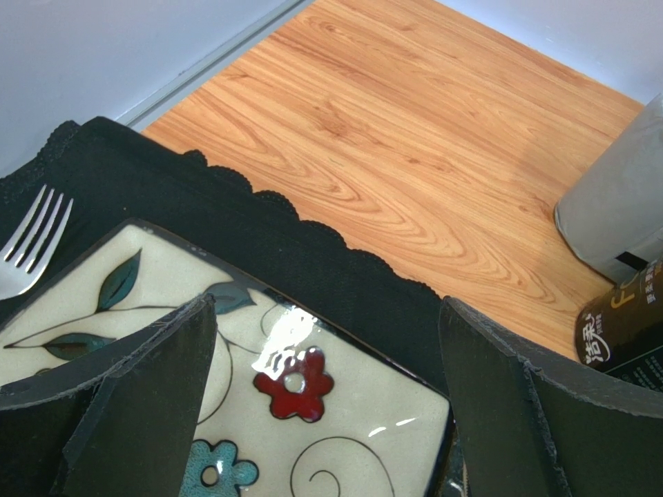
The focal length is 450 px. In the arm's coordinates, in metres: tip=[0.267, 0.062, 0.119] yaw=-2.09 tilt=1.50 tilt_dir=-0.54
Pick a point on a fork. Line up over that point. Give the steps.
Fork: at (6, 269)
Spot straight below the gripper: (288, 396)
Error right in the image ~ -0.155 m
Error up in the image ~ 0.059 m
Image right, in the arm's axes = (cos(yaw), sin(yaw)) = (cos(-2.09), sin(-2.09)) = (-0.496, -0.868)
Image up, in the arm's axes = (-sin(yaw), cos(yaw)) = (0.868, -0.496)
Move = error right * image right + error up * image up = -0.155 * (-0.496, -0.868) + 0.059 * (0.868, -0.496) = (0.128, 0.105) m
Goal = tip + move = (0.267, 0.062) + (0.128, 0.105) = (0.395, 0.167) m
Length of the move = sqrt(0.128**2 + 0.105**2) = 0.166 m
Lined up already (within 0.02 m)? 0.166 >= 0.02, so no
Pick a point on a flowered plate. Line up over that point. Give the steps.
Flowered plate: at (338, 415)
Spot straight below the gripper: (288, 396)
Error right in the image ~ 0.025 m
Error up in the image ~ -0.008 m
Image right, in the arm's axes = (cos(yaw), sin(yaw)) = (cos(-2.09), sin(-2.09)) = (-0.496, -0.868)
Image up, in the arm's axes = (-sin(yaw), cos(yaw)) = (0.868, -0.496)
Move = error right * image right + error up * image up = 0.025 * (-0.496, -0.868) + (-0.008) * (0.868, -0.496) = (-0.019, -0.018) m
Goal = tip + move = (0.267, 0.062) + (-0.019, -0.018) = (0.248, 0.044) m
Length of the move = sqrt((-0.019)**2 + (-0.018)**2) = 0.026 m
Lined up already (within 0.02 m)? 0.026 >= 0.02, so no
